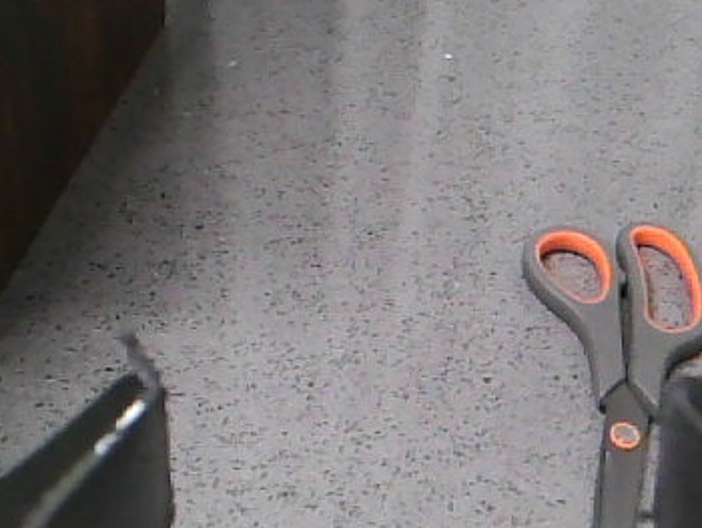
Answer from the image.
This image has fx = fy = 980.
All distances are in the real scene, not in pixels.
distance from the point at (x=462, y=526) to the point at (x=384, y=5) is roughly 13.6 in
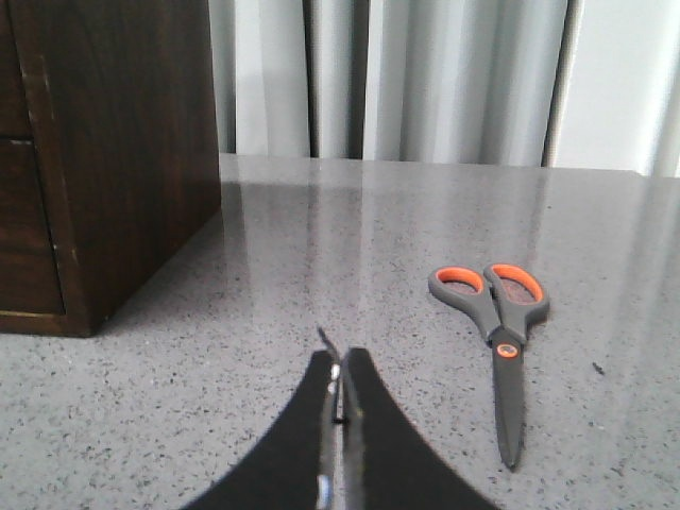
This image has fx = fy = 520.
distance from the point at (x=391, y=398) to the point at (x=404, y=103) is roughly 26.7 in
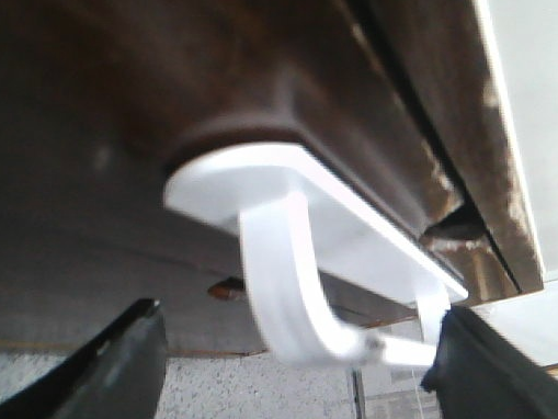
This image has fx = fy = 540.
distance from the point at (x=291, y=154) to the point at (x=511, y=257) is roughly 6.0 in
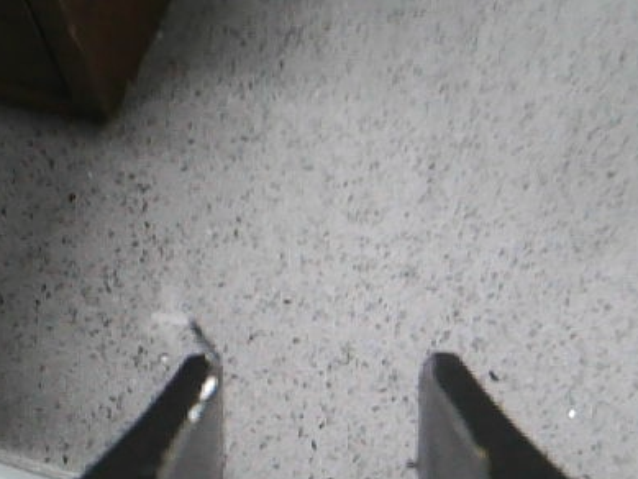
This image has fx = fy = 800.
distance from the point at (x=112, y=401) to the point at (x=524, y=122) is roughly 7.2 in
